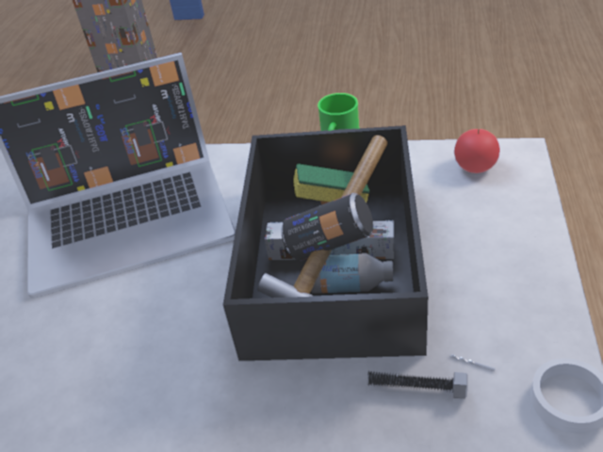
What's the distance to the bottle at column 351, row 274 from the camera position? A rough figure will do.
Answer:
96 cm
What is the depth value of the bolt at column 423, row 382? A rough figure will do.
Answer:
84 cm
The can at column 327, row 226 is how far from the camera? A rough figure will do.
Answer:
93 cm
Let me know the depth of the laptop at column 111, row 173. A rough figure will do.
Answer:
123 cm
